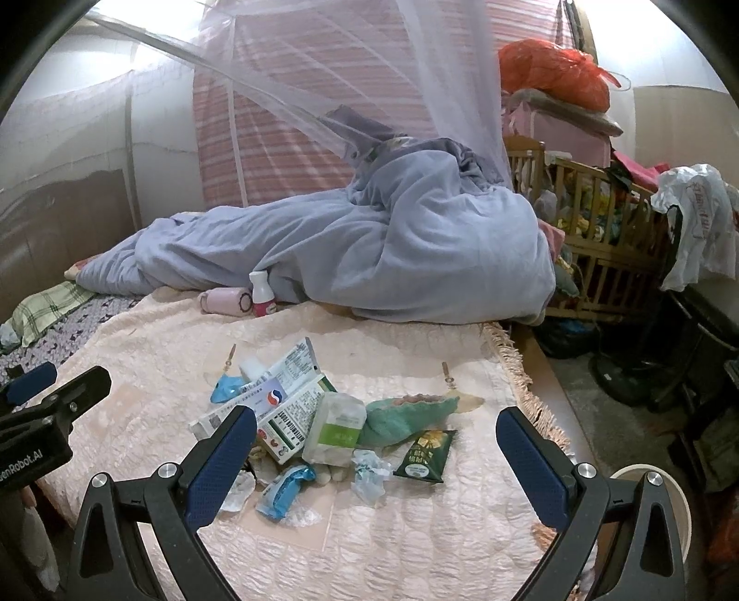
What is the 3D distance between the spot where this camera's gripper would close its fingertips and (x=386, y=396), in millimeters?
266

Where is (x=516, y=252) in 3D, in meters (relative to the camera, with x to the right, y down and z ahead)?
(0.219, -0.114, 0.384)

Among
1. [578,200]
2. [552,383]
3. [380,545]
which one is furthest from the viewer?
[578,200]

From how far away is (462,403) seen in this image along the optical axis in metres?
0.352

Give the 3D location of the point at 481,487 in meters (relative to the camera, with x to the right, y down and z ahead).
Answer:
(0.113, 0.165, 0.245)

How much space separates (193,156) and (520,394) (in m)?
1.973

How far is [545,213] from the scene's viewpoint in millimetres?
761

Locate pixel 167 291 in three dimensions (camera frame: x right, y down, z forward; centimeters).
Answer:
(-62.5, -11.0, 70.4)

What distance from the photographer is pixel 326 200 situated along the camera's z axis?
618 mm

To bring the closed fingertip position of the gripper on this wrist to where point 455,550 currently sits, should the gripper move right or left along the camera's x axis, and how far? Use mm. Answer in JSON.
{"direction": "right", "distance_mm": 74}

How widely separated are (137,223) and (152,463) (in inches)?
80.95

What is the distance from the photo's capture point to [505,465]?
264 millimetres

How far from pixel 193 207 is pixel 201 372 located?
1569 mm

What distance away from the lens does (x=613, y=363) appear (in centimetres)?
94.3

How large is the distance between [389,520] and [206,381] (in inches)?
14.84

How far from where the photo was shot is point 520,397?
0.334 meters

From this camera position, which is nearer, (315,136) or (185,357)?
(185,357)

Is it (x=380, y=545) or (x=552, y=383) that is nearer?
(x=380, y=545)

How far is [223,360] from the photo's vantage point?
474 mm

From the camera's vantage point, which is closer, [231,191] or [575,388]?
[575,388]

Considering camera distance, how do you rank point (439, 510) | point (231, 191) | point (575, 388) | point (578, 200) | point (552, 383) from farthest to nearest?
point (231, 191)
point (575, 388)
point (578, 200)
point (552, 383)
point (439, 510)

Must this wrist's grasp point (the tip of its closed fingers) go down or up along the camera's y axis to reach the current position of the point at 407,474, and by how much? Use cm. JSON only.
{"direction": "down", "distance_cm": 11.1}

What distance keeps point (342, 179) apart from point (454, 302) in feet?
4.109

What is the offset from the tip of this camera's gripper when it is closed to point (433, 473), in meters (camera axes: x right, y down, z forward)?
(0.061, 0.109, 0.124)

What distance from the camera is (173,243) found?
2.166 ft

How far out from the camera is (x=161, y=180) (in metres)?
1.337

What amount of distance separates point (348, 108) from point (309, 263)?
1.168 ft
